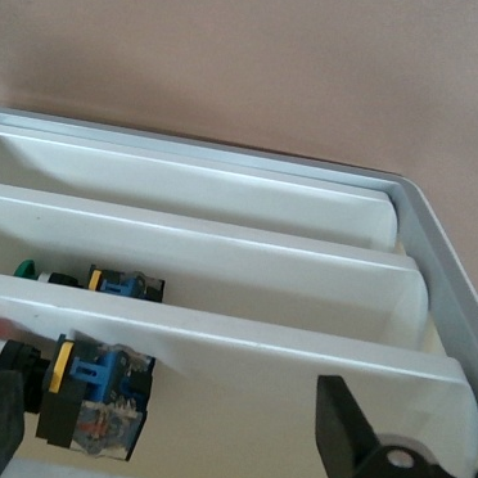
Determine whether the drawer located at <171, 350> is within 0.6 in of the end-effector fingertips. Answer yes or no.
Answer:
no
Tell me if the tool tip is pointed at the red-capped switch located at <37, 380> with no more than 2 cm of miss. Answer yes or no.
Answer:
no
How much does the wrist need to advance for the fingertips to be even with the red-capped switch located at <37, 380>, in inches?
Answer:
1.0 in
